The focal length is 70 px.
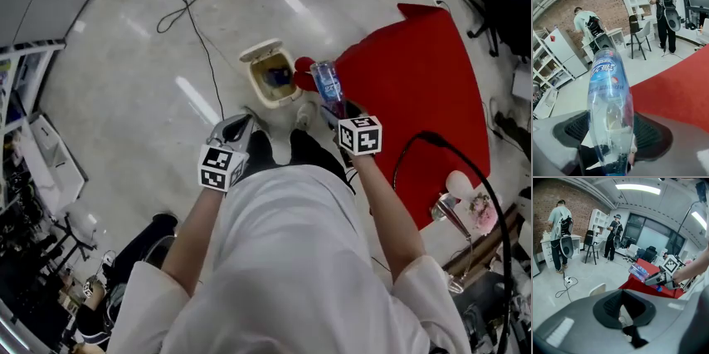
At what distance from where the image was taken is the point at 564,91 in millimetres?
1669

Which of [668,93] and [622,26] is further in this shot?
[622,26]

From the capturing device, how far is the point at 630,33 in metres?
1.968

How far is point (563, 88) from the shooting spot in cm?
181.5

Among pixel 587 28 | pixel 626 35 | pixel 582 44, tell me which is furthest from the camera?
pixel 626 35

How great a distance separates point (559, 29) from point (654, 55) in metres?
2.512

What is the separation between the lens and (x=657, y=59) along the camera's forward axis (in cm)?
134.4

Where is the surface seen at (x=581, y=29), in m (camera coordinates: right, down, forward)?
(-0.722, -1.108, 0.847)

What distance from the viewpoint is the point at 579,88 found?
1.568m

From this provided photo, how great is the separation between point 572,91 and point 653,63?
2151 mm

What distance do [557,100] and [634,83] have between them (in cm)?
222.5

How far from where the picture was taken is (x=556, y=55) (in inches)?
45.84

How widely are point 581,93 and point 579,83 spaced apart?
0.429 meters

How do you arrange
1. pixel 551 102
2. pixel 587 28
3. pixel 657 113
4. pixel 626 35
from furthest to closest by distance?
pixel 626 35
pixel 551 102
pixel 587 28
pixel 657 113

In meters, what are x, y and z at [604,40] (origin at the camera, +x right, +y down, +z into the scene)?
(-0.311, -0.918, 1.077)

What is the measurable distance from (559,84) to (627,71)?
2.307 metres

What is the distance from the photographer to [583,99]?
1310mm

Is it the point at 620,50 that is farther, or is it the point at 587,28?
the point at 620,50

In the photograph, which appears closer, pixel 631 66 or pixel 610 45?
pixel 610 45

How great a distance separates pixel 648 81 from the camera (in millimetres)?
175

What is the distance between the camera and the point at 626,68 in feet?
4.841

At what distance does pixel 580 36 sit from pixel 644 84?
2464 millimetres

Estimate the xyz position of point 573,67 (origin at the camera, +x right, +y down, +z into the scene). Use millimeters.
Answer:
(-1397, -603, 1618)
